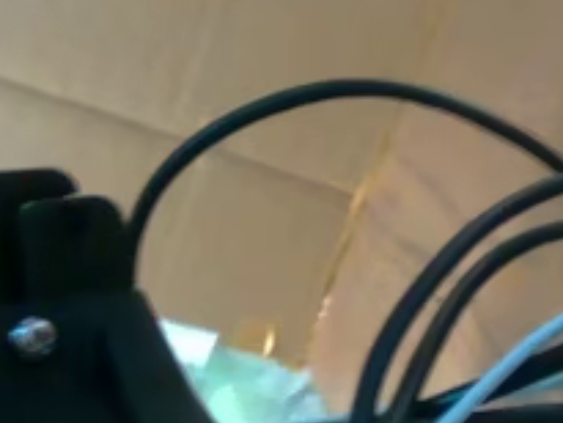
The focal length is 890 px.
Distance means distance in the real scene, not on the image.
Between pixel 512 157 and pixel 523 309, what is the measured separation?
5.26 inches

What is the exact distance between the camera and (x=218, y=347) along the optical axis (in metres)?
1.016

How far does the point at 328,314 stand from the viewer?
98.5 cm

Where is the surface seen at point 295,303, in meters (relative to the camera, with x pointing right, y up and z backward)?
(0.019, -0.105, -1.012)

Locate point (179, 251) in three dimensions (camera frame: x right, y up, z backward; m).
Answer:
(-0.104, -0.044, -0.983)

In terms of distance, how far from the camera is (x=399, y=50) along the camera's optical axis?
0.947 metres

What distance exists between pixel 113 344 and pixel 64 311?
14 mm

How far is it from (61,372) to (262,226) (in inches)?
33.05

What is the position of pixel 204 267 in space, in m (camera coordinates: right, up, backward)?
(-0.079, -0.062, -0.990)

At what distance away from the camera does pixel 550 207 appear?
1.853ft

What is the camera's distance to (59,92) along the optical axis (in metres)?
0.927

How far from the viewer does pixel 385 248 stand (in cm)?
86.1

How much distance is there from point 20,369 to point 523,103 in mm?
572

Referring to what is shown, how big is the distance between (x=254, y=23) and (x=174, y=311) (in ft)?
1.054

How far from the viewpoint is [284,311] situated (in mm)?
1012

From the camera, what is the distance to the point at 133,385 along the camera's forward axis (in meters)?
0.136

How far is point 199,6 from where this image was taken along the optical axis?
0.919 meters

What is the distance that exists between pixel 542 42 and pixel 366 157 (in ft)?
1.108
